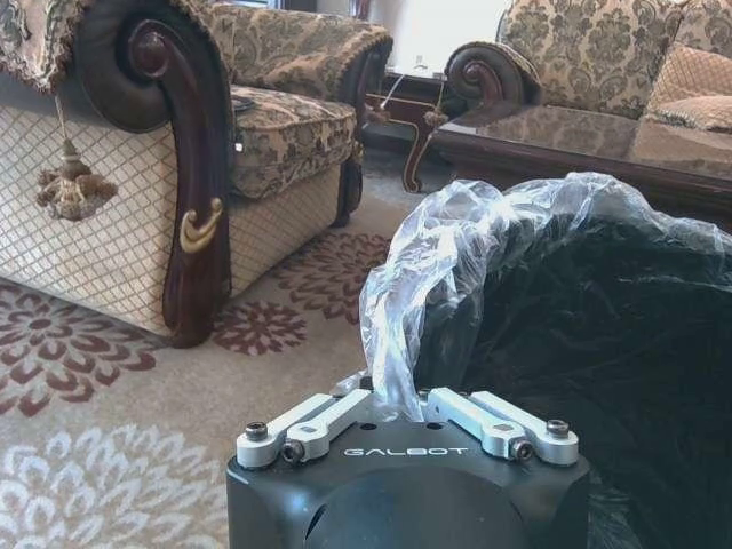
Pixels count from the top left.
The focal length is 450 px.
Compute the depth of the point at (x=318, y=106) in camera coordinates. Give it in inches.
approx. 45.7 in

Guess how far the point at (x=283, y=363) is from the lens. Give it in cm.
approx. 94.4 cm

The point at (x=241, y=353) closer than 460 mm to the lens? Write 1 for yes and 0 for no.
0

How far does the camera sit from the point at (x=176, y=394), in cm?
approx. 82.8 cm

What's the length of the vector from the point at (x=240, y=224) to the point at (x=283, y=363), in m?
approx. 0.318 m

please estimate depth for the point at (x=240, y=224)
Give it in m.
approx. 0.995 m

